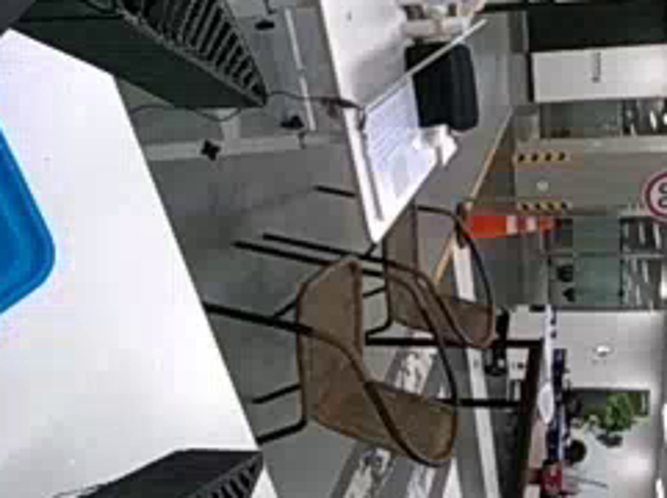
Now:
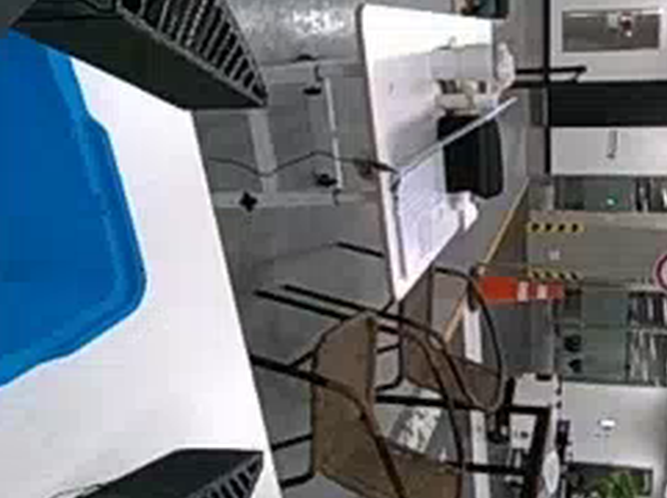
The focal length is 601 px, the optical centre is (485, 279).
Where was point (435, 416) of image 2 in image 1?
[431, 354]
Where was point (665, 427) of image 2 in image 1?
[660, 349]
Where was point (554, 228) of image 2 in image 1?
[541, 158]
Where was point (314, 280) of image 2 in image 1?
[294, 227]
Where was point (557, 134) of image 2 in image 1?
[539, 59]
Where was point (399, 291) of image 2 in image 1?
[376, 234]
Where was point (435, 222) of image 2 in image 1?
[410, 159]
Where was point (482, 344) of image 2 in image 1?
[474, 280]
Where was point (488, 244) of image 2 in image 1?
[473, 179]
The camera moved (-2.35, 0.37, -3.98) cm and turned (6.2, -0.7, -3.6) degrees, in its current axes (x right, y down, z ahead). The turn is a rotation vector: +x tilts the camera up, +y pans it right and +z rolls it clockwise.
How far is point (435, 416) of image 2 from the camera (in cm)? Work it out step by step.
Same point in image 1: (431, 354)
Lens distortion: small
Corrected for the turn = (431, 354) rotated by (-6.2, 0.7, 3.6) degrees = (431, 418)
Shift in x = 431 - 435 = -4 px, too small to triangulate
Depth by eye ≈ 430.1 cm
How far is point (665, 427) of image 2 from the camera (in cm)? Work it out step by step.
Same point in image 1: (660, 349)
Lens distortion: small
Corrected for the turn = (660, 349) rotated by (-6.2, 0.7, 3.6) degrees = (665, 428)
Shift in y = 428 - 427 = 1 px, too small to triangulate
Depth by eye ≈ 1033.9 cm
